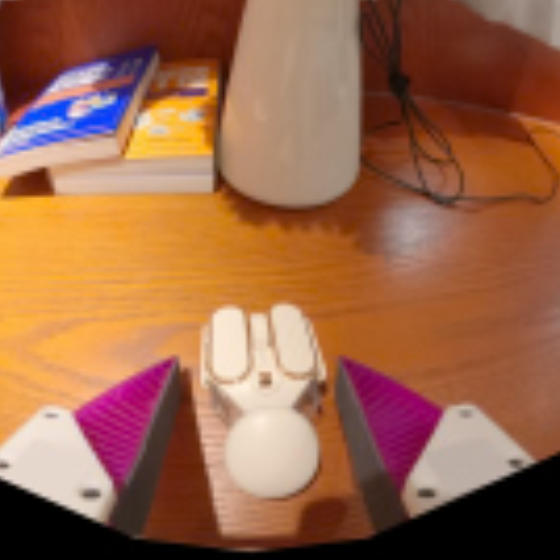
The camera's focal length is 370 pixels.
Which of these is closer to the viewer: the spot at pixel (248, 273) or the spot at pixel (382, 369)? the spot at pixel (382, 369)
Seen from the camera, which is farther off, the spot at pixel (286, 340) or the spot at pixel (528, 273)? the spot at pixel (528, 273)
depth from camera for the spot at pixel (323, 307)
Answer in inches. 9.6 inches
